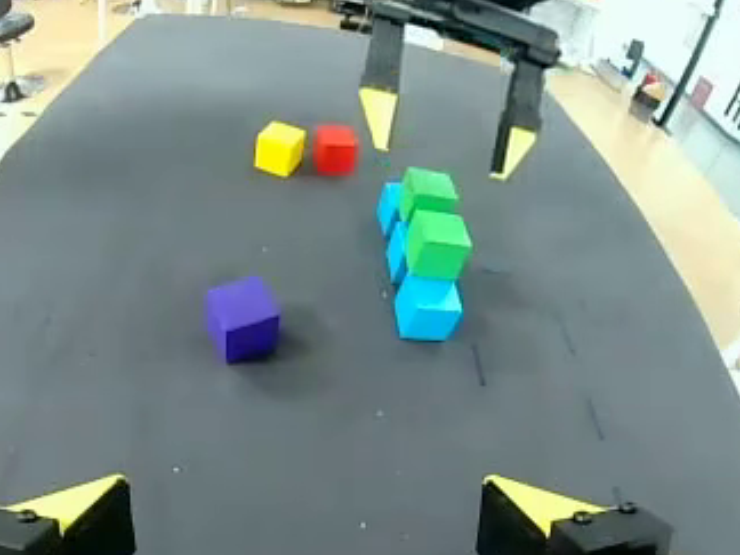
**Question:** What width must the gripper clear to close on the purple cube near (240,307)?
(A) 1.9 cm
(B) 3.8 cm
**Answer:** B

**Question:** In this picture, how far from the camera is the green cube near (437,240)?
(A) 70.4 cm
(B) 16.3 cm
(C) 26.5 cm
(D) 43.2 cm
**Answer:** C

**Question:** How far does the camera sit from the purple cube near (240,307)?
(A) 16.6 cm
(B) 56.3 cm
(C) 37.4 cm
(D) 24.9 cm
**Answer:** D

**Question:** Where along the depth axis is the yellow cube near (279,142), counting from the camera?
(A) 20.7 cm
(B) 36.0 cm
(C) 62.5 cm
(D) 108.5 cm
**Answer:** B

